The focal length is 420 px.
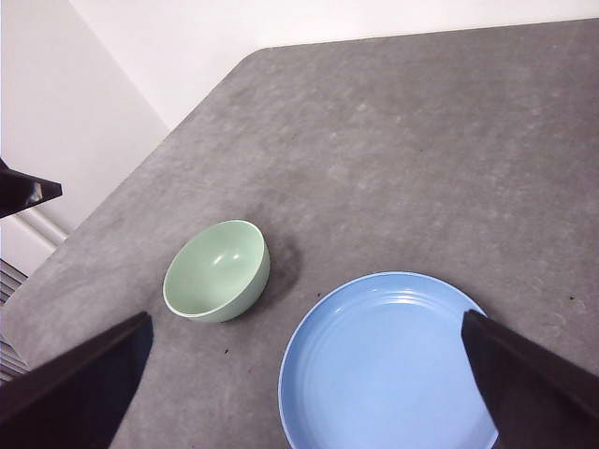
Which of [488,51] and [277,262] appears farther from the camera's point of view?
[488,51]

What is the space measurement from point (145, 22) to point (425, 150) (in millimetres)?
920

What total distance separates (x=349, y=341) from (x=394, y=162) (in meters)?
0.262

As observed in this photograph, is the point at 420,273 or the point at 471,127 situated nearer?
the point at 420,273

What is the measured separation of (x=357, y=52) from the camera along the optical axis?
2.646 ft

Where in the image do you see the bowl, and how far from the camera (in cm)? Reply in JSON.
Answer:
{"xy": [217, 271], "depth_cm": 56.9}

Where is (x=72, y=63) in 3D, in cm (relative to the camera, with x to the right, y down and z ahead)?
(-67.5, -46.2, 122.1)

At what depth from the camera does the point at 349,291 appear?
0.437 meters

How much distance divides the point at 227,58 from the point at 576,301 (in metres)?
0.974

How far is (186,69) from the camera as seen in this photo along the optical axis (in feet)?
3.916

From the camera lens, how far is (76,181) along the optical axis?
1.335m

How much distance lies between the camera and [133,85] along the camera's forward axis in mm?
1361

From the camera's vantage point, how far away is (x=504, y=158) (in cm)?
49.8

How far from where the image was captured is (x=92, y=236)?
2.478 feet

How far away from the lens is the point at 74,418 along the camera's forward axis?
89 mm

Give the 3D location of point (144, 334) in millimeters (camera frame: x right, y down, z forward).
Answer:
(-45, 31, 118)

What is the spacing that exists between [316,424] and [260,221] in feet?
0.982

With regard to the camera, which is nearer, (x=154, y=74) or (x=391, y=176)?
(x=391, y=176)

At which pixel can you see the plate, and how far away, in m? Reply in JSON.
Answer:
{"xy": [388, 366], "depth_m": 0.388}
